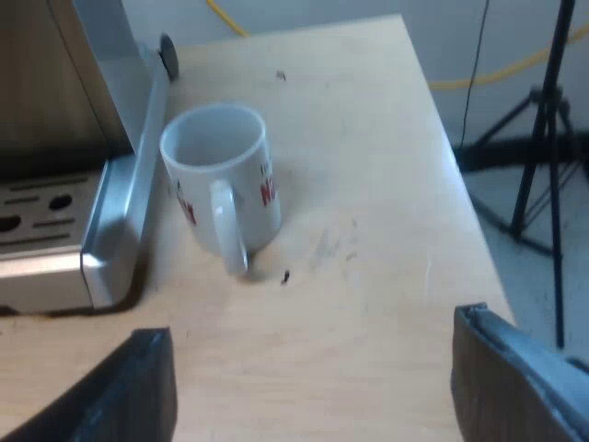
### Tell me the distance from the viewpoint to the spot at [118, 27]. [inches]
It's 19.6 in away.

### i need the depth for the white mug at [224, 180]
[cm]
Around 40.9 cm.

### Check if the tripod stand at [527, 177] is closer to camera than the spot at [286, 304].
no

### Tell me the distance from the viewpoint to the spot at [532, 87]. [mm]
Its depth is about 1219 mm.

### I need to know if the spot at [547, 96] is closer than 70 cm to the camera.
no

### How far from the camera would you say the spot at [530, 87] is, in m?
Close to 1.222 m.

